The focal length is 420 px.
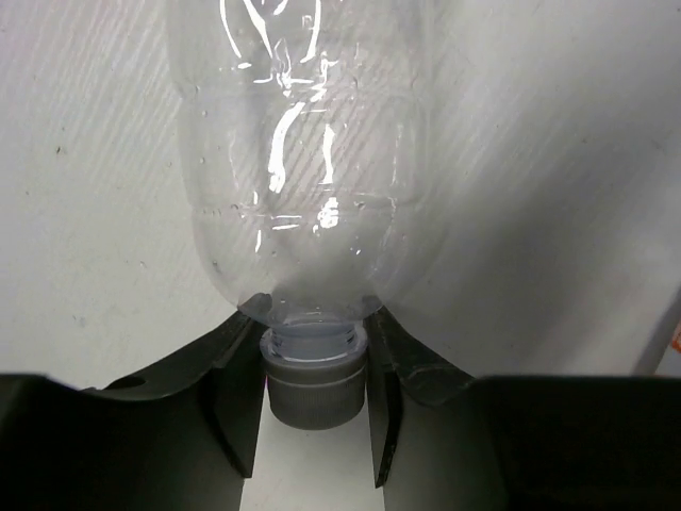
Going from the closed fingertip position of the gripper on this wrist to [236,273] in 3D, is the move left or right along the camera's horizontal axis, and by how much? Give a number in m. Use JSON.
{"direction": "left", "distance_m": 0.028}

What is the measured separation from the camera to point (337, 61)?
12.6 centimetres

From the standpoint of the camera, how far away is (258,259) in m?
0.134

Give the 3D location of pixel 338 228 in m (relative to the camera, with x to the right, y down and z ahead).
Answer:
(0.002, -0.010, 0.128)

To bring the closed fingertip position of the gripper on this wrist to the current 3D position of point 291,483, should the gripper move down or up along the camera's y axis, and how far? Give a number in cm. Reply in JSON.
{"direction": "down", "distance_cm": 7.7}

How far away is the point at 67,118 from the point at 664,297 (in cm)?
21.9

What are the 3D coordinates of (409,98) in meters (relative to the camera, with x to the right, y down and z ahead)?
(0.024, -0.050, 0.129)

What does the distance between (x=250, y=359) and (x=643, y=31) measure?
0.469ft

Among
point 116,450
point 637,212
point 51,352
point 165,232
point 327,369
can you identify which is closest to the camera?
point 116,450

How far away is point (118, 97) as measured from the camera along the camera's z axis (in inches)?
5.94

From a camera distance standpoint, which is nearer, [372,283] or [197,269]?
[372,283]

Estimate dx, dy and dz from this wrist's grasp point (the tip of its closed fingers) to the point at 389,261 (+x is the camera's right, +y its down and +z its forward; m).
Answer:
(0.024, -0.016, -0.011)

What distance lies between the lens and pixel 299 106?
0.129 meters

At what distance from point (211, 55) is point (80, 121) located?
0.198ft

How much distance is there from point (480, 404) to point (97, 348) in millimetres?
182

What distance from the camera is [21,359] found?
186 mm

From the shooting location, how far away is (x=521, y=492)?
30mm

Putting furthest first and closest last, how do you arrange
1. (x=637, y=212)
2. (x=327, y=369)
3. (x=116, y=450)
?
1. (x=637, y=212)
2. (x=327, y=369)
3. (x=116, y=450)

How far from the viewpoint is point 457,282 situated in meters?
0.144

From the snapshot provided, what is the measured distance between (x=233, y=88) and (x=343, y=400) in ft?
0.334

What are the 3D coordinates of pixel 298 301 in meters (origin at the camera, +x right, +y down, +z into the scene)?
(-0.010, 0.012, 0.121)

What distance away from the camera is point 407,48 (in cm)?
12.8

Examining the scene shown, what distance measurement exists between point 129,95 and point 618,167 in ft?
0.546

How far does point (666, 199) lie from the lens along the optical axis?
0.127 meters

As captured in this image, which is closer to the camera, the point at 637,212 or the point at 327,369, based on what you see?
the point at 327,369

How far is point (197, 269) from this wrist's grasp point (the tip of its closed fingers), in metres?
0.049
